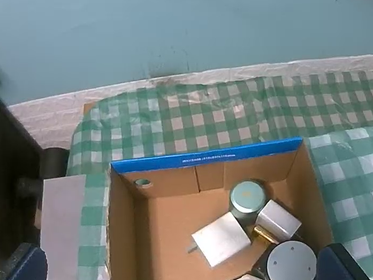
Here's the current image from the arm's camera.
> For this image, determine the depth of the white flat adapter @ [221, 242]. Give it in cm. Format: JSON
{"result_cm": 39.3}
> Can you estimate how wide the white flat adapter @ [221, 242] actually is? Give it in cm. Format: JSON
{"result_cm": 5.9}
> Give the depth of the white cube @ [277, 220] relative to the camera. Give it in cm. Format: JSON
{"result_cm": 37.7}
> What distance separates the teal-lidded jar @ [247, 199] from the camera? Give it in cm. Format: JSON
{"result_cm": 38.1}
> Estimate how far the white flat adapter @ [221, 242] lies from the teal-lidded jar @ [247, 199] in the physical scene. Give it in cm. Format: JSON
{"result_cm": 6.4}
